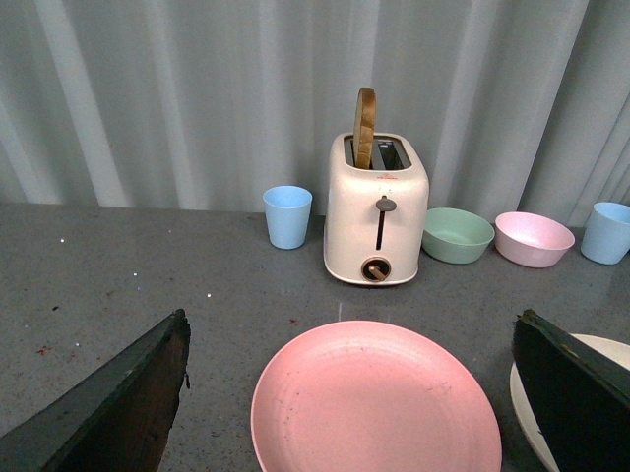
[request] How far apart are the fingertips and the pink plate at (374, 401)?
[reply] 34.5 cm
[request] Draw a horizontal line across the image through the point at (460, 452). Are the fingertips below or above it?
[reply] above
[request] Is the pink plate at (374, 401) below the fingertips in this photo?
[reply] yes
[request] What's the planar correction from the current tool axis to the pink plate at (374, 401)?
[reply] right: 5.4 cm and down: 28.0 cm
